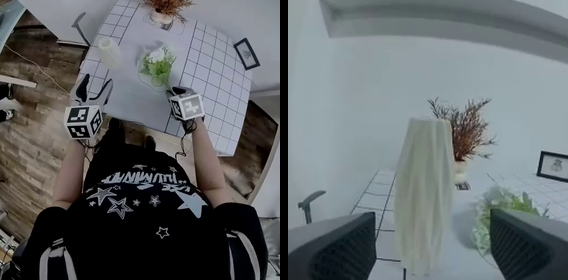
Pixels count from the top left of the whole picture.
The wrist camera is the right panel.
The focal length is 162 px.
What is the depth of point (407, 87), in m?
0.69
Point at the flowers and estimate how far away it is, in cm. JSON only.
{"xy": [483, 216], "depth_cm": 26.0}
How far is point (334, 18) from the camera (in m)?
0.62
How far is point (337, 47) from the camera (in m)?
0.65
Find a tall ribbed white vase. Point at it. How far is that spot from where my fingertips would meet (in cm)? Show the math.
Where the fingertips would meet: pixel (450, 210), depth ≈ 11.0 cm
Tall ribbed white vase: pixel (423, 186), depth ≈ 15.9 cm
Forward = object depth - fingertip depth = 15.9 - 11.0 = 4.9 cm
Right of the fingertips ≈ -2.4 cm
Down from the fingertips ≈ -0.2 cm
Total distance = √(forward² + right² + down²) = √(4.9² + (-2.4)² + (-0.2)²) = 5.5 cm
